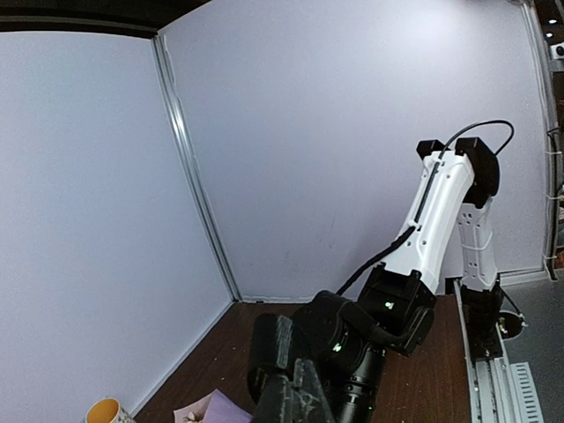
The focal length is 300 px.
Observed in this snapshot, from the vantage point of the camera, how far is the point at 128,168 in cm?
70.7

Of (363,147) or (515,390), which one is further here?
(363,147)

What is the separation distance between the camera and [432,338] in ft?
1.889

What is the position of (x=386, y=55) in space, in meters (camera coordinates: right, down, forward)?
(0.232, -0.397, 0.609)

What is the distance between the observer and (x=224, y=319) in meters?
0.897

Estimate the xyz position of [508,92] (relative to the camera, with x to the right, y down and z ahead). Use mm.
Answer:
(519, -306, 526)

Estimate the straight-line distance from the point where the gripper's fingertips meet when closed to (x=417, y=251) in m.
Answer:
0.251

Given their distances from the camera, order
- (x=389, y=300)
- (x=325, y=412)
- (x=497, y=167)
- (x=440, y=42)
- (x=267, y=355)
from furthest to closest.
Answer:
(x=440, y=42)
(x=497, y=167)
(x=389, y=300)
(x=267, y=355)
(x=325, y=412)

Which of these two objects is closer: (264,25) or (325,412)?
(325,412)

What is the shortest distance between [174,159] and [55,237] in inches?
18.19

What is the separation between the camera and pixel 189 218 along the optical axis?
0.903 metres

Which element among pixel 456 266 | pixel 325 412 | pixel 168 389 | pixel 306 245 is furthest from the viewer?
pixel 306 245

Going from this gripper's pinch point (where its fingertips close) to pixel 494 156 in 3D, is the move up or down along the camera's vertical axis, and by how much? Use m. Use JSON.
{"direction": "up", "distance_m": 0.144}

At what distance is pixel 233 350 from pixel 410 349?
1.941 ft

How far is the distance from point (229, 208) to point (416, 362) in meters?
0.693

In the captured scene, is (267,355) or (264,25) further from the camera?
(264,25)

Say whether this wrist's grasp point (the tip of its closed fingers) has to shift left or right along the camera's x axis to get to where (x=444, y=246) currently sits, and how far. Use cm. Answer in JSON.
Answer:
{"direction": "right", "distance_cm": 18.0}

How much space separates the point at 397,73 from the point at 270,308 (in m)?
0.756

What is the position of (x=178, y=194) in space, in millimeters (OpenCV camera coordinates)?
(-345, -83, 874)

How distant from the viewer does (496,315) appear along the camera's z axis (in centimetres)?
48.5

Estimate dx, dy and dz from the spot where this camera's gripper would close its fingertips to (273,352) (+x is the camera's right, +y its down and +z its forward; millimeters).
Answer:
(-6, -12, -7)

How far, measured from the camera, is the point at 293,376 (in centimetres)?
8.1

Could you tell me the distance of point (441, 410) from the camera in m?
0.401

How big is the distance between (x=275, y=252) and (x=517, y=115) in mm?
793

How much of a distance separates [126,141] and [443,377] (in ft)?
3.076

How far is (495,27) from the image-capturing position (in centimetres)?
47.9

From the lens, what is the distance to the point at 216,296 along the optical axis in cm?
95.6
